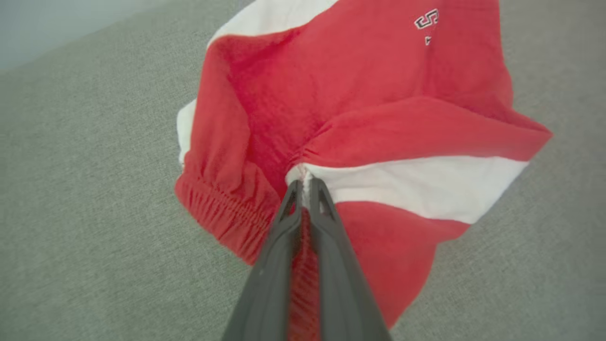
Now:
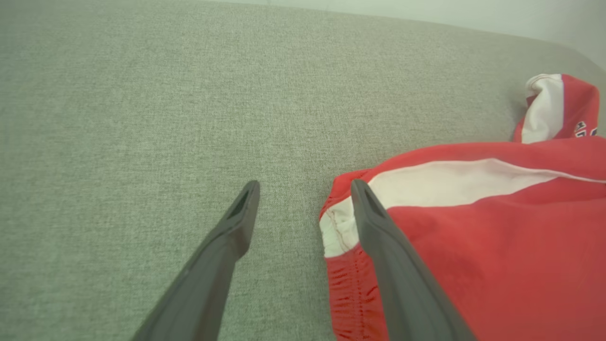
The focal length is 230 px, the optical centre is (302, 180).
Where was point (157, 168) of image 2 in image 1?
[56, 278]
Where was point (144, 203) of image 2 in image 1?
[58, 317]
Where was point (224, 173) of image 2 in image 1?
[117, 258]
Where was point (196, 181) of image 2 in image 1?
[94, 277]
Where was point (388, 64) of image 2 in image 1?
hidden
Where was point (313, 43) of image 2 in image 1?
[179, 49]
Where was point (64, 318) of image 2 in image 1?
out of view
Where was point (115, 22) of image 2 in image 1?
out of view
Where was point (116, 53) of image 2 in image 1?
out of view
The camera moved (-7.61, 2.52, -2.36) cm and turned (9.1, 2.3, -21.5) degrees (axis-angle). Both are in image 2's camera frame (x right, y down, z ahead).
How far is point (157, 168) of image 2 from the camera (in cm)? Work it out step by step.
Match in image 1: (56, 278)
Lens distortion: too large to triangulate
Estimated depth ≈ 13.7 cm
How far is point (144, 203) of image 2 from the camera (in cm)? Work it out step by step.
Match in image 1: (58, 317)
Lens distortion: too large to triangulate
Estimated depth ≈ 12.8 cm
